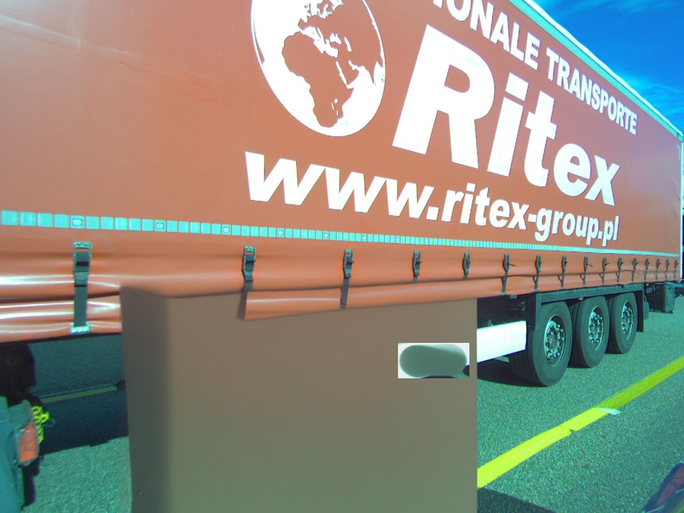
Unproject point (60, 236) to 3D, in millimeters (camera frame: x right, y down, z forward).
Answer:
(-1336, -94, 2052)

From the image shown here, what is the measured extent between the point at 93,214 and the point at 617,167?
20.9ft

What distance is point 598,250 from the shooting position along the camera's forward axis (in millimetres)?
5388

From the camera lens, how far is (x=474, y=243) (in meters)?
3.59

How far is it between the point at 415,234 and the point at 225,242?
133 centimetres

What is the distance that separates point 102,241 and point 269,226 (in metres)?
0.85

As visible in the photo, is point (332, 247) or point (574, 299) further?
point (574, 299)

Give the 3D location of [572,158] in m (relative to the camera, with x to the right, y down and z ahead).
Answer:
(2.70, -1.10, 4.89)

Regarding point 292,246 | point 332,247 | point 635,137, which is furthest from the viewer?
point 635,137

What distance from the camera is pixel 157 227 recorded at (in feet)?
6.46

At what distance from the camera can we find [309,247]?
3.05 m

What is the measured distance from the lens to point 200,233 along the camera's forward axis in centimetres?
223

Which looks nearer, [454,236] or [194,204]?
[194,204]

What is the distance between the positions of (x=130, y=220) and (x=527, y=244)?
12.0 ft

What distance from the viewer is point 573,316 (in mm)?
5520

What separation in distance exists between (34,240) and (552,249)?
4.88m

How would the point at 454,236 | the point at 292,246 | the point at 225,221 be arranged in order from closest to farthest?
the point at 225,221, the point at 292,246, the point at 454,236

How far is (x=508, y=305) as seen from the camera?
4.74m

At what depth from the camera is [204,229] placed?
2.12 m

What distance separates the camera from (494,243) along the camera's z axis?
384cm

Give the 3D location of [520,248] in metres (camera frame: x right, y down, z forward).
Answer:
(1.89, -0.09, 4.43)

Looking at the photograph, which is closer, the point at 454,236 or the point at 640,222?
the point at 454,236

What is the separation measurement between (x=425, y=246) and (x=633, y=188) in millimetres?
4600
